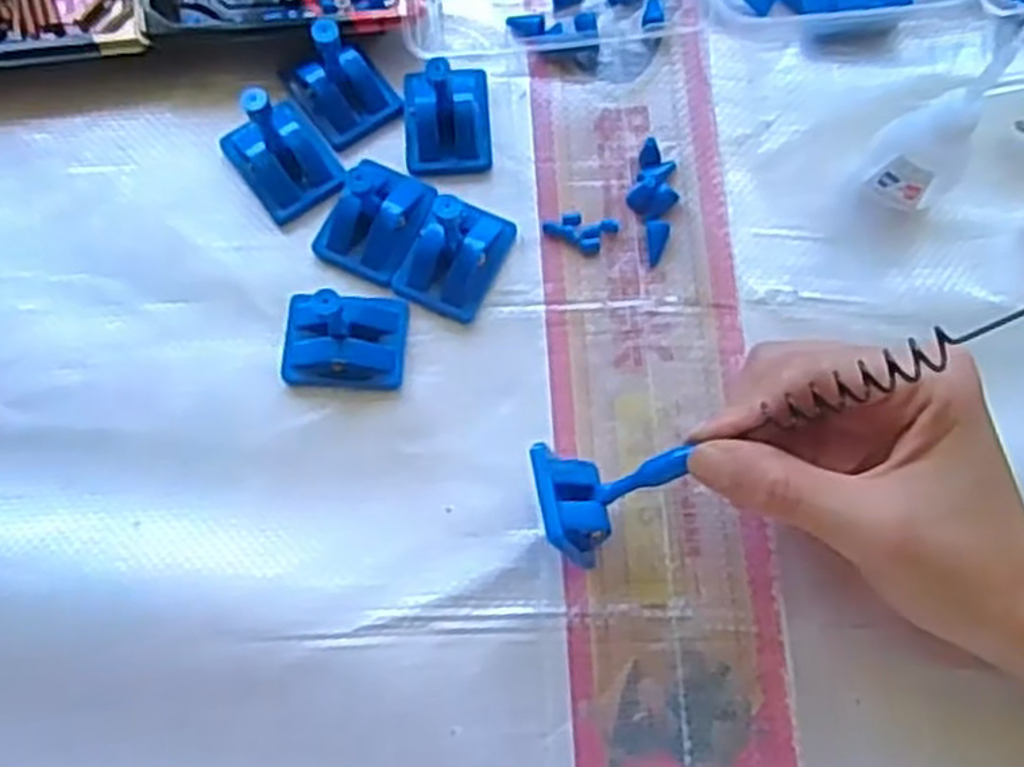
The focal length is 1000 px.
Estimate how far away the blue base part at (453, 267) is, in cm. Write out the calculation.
Edges: (480, 208), (428, 310)
Physical span ≈ 4.3 cm
Span in the image = √((480 - 428)² + (310 - 208)²) = 114 px
Distance from the camera = focal length · physical span / span in the image = 1000 · 4.3 / 114 = 37.7 cm
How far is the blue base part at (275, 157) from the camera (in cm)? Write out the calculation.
Edges: (242, 94), (322, 203)
Physical span ≈ 5.1 cm
Span in the image = √((322 - 242)² + (203 - 94)²) = 135 px
Distance from the camera = focal length · physical span / span in the image = 1000 · 5.1 / 135 = 37.8 cm
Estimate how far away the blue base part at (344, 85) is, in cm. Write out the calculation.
Edges: (313, 22), (395, 119)
Physical span ≈ 4.9 cm
Span in the image = √((395 - 313)² + (119 - 22)²) = 127 px
Distance from the camera = focal length · physical span / span in the image = 1000 · 4.9 / 127 = 38.6 cm
